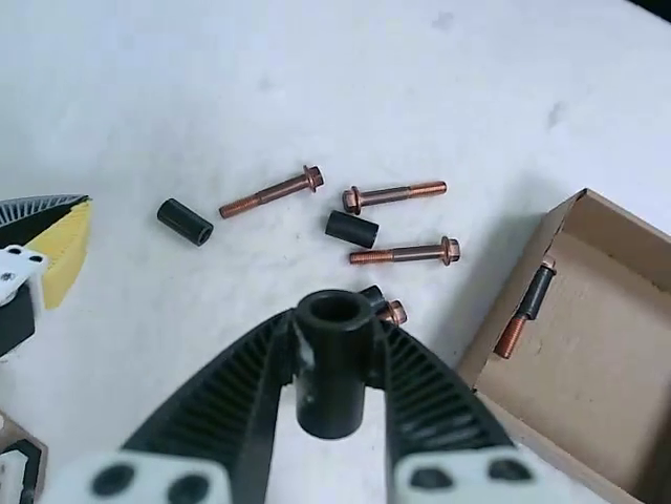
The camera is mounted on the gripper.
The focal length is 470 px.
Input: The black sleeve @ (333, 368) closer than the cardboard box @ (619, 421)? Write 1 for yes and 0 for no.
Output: 1
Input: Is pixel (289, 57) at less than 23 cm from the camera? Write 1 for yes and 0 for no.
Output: 0
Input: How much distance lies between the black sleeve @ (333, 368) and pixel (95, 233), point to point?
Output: 259 mm
